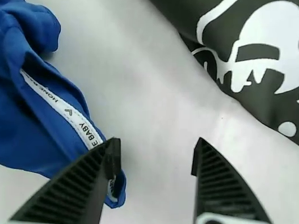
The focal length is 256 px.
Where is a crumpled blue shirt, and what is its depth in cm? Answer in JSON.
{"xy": [2, 93], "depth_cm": 16.7}
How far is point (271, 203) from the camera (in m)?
0.174
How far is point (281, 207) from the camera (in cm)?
17.3
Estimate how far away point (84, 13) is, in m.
0.182
